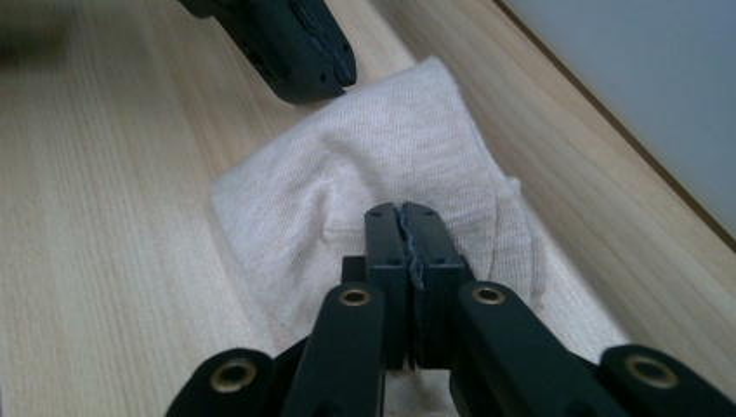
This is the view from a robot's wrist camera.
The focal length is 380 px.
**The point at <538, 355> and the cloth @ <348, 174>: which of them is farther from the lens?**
The cloth @ <348, 174>.

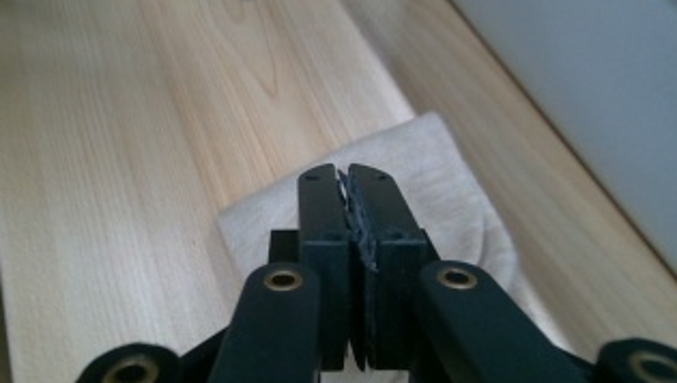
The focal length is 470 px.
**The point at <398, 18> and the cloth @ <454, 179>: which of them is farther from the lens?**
The point at <398, 18>.

